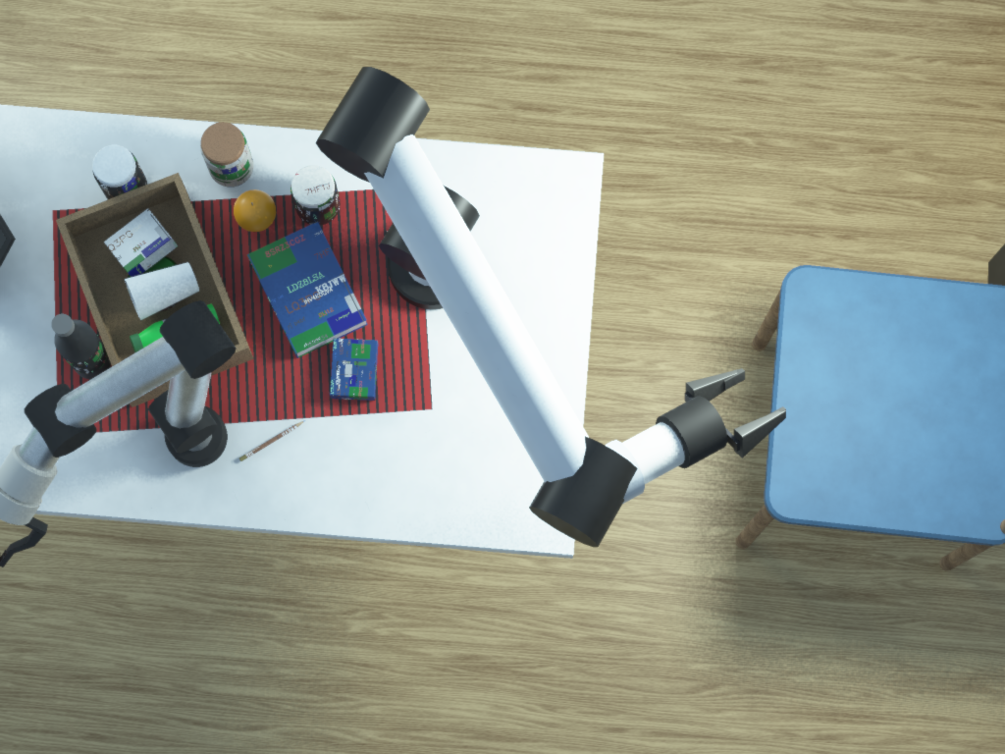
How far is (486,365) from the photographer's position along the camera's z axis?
2675 millimetres

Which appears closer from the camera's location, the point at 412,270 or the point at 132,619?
the point at 412,270

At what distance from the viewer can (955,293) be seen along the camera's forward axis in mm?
3427

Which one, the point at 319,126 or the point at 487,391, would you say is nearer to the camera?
the point at 487,391

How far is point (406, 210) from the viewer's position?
2.64 meters

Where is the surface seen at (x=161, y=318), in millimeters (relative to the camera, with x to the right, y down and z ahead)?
(-529, -91, 3165)

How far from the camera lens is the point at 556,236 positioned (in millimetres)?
3203

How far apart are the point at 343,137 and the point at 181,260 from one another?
0.66 metres

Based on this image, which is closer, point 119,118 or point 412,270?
point 412,270

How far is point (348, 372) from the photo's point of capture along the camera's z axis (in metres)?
3.12

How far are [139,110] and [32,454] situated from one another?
1.30 metres

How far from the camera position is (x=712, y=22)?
402.2 cm

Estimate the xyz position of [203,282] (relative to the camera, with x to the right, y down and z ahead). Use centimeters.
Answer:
(-46.5, -14.7, 317.8)

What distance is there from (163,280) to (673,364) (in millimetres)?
1154

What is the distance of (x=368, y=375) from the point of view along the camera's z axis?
312.3 cm

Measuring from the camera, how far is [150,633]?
3.75 metres

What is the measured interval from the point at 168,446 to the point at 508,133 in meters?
1.17
